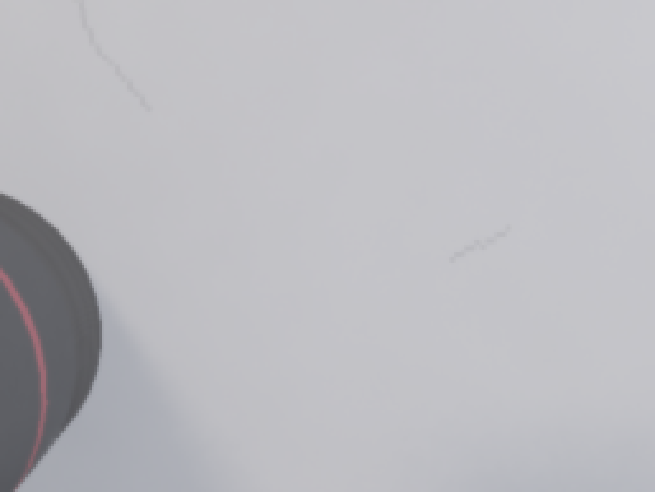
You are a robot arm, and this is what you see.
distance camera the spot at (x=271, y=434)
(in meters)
approx. 0.122 m
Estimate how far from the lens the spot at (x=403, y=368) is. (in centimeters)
approx. 12.2 cm
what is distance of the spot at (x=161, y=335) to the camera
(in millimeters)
approx. 120 mm
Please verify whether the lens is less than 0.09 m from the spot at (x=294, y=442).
no
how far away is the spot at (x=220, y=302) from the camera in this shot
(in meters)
approx. 0.120 m
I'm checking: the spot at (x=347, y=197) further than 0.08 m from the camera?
yes
